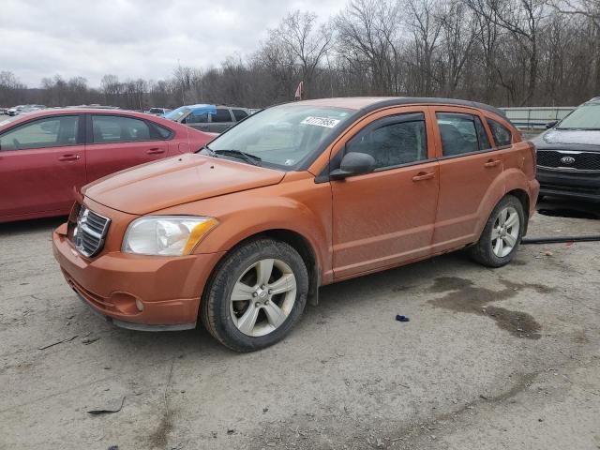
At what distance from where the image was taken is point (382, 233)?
4000 mm

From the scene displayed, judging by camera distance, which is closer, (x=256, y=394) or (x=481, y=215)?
(x=256, y=394)

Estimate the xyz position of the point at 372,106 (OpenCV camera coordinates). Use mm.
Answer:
(588, -960, 4035)

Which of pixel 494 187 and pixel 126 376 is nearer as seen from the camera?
pixel 126 376

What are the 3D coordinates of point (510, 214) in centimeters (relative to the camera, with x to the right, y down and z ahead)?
(215, -11, 510)

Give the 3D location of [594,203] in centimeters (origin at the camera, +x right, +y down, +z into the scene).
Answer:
(490, -35, 829)

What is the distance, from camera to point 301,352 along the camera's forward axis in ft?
11.1

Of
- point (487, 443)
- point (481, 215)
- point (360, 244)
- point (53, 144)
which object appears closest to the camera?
point (487, 443)

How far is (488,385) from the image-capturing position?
9.87 feet

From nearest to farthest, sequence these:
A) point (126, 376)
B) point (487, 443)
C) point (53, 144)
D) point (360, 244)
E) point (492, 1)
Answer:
point (487, 443)
point (126, 376)
point (360, 244)
point (53, 144)
point (492, 1)

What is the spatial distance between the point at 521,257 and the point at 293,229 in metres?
3.20

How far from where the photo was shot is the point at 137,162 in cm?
682

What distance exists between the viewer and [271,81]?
7056 cm

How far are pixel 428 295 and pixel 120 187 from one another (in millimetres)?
2682

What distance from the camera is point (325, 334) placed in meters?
3.64

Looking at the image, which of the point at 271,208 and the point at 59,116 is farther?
the point at 59,116

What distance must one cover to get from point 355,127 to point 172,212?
1592mm

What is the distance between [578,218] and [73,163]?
6954 millimetres

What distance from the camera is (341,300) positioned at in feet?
14.0

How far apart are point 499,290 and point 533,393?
1665mm

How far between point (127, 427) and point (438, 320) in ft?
7.75

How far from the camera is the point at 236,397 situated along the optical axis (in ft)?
9.43

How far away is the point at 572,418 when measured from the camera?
2.71m
